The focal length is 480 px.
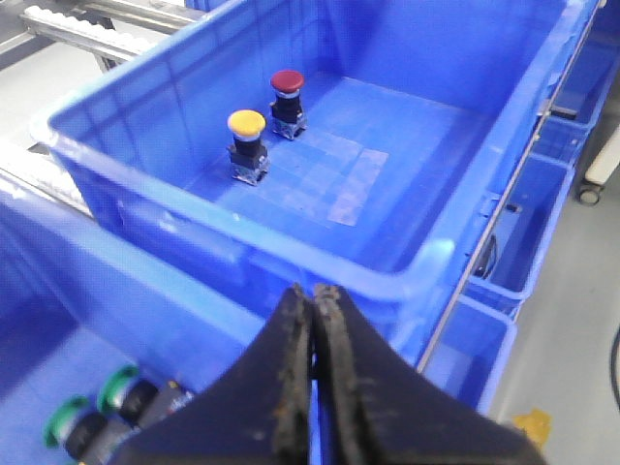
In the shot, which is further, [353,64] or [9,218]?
[353,64]

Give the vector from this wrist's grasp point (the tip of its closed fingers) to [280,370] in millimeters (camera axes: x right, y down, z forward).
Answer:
(-4, -8, -41)

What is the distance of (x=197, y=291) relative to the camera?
26.0 cm

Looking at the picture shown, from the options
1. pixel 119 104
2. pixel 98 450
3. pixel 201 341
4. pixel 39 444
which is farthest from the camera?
pixel 119 104

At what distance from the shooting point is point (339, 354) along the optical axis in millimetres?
82

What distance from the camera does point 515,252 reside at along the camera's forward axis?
1169 mm

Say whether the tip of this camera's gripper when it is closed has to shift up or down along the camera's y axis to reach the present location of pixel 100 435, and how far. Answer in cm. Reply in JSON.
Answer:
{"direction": "down", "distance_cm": 11.8}

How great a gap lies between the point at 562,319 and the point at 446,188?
991mm

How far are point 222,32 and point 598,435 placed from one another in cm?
117.2

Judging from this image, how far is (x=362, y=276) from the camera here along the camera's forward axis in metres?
0.259

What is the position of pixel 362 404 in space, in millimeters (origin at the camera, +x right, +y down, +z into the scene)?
(7, 26, 65)

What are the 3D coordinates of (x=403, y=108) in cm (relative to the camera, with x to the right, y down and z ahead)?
(12.2, -13.8, 62.9)

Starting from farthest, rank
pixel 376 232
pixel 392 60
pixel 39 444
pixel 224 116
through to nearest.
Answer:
1. pixel 392 60
2. pixel 224 116
3. pixel 376 232
4. pixel 39 444

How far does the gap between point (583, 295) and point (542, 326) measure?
0.168m

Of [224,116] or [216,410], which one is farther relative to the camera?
[224,116]

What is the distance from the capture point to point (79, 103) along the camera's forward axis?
15.11 inches

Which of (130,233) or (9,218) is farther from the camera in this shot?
(130,233)

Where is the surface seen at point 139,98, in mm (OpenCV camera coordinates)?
(-154, -103, 432)

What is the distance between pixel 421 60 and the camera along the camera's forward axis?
604mm

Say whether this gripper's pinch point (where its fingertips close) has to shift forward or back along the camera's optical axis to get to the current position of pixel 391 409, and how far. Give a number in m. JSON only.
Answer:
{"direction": "back", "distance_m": 0.052}

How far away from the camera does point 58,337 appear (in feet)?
1.358

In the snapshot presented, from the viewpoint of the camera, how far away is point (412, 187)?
53.6 cm

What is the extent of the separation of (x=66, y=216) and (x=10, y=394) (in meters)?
0.183

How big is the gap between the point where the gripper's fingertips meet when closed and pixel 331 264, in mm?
151

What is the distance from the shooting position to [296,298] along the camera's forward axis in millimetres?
103

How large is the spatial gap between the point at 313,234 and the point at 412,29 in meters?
0.289

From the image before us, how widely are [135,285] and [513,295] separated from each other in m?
0.779
